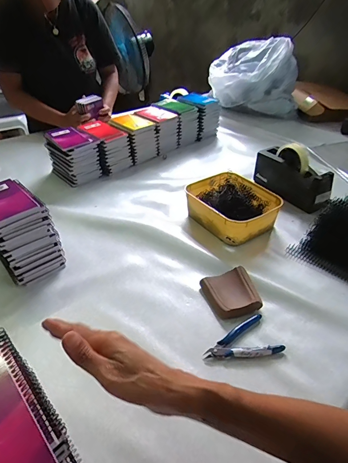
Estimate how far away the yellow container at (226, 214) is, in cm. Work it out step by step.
Edge pixels: (187, 185), (270, 230)
Physical size across the line of sight ≈ 21.8 cm
Size in pixels = √((270 - 187)² + (230 - 185)²) = 94 px
Focal length ≈ 320 px
Depth = focal length × physical size / size in pixels = 320 × 21.8 / 94 = 74.2 cm
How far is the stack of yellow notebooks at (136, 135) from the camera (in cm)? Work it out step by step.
Edge pixels: (125, 113), (152, 158)
Physical size across the line of sight ≈ 16.6 cm
Size in pixels = √((152 - 125)² + (158 - 113)²) = 52 px
Depth = focal length × physical size / size in pixels = 320 × 16.6 / 52 = 102.2 cm
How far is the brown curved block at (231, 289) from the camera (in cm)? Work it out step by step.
Edge pixels: (221, 274), (241, 316)
Physical size across the line of sight ≈ 8.2 cm
Size in pixels = √((241 - 221)² + (316 - 274)²) = 47 px
Depth = focal length × physical size / size in pixels = 320 × 8.2 / 47 = 55.8 cm
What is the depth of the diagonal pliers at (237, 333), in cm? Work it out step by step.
Edge pixels: (202, 358), (261, 318)
Physical size across the line of sight ≈ 10.9 cm
Size in pixels = √((261 - 202)² + (358 - 318)²) = 71 px
Depth = focal length × physical size / size in pixels = 320 × 10.9 / 71 = 49.1 cm
